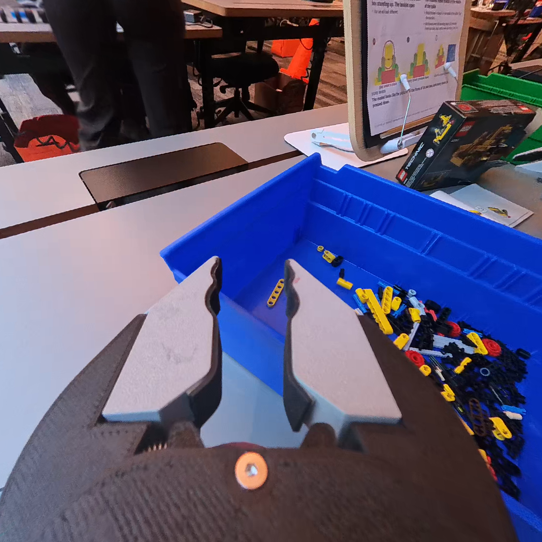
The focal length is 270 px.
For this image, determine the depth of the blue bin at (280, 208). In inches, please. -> 11.0 inches
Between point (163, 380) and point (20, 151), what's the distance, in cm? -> 186.1 centimeters
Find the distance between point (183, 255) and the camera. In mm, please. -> 188 millimeters
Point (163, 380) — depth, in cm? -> 6.7 centimeters
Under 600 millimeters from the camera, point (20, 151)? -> No
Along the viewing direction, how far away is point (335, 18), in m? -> 1.856 meters
